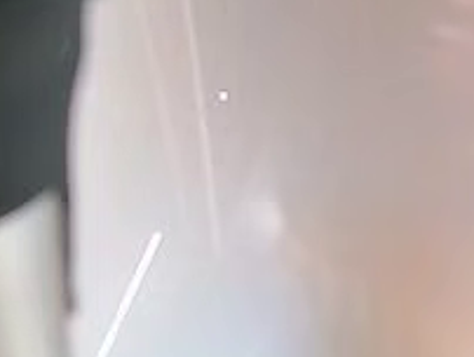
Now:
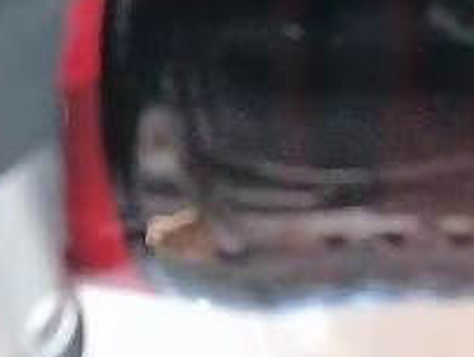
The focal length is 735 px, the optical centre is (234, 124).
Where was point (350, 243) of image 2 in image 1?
moved
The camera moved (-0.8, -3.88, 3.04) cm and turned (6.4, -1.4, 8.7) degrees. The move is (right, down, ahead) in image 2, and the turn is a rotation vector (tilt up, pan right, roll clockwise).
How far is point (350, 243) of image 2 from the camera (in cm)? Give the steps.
Same point in image 1: it moved, so can't triangulate
Estimated depth: about 8.5 cm
